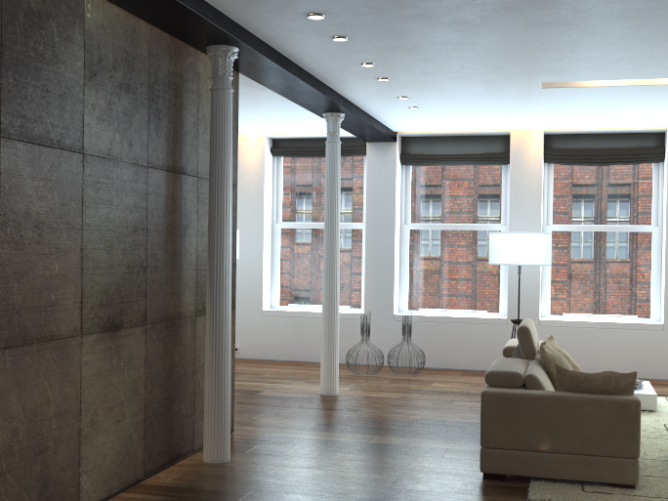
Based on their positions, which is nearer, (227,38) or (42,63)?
(42,63)

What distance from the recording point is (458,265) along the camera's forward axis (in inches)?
443

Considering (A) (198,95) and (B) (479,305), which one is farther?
(B) (479,305)

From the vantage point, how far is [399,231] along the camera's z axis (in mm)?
11417

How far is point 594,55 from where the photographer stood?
6.52m

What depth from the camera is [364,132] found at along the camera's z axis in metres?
10.3

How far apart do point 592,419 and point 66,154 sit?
3548 mm

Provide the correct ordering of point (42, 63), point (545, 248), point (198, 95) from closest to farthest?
point (42, 63) < point (198, 95) < point (545, 248)

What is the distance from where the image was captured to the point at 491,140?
1109 centimetres

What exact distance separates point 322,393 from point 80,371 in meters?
4.35

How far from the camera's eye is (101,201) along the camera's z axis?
4.99 m

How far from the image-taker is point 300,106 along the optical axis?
9158 millimetres

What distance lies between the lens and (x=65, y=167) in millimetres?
4641

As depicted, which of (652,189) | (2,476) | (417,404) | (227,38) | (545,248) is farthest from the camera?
(652,189)

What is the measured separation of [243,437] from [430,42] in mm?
3352

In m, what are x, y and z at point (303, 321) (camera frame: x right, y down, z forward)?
(-0.41, 0.94, 11.45)

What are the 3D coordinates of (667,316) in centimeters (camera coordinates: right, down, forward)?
(397, 79, 1025)

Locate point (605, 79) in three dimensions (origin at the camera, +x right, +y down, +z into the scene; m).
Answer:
(2.34, -1.47, 7.43)

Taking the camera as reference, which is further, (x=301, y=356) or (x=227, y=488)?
(x=301, y=356)

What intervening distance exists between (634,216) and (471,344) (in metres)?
2.57

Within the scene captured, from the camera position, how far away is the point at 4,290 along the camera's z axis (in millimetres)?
4153

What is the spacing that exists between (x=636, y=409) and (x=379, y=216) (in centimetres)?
611

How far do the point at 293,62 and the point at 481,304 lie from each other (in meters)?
5.24
